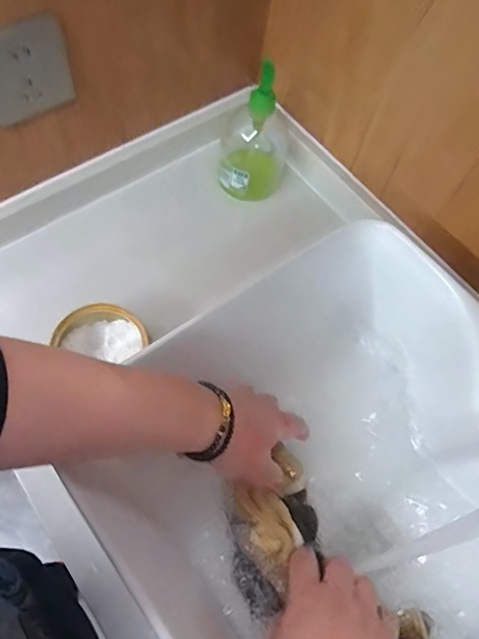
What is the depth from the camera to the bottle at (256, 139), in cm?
57.5
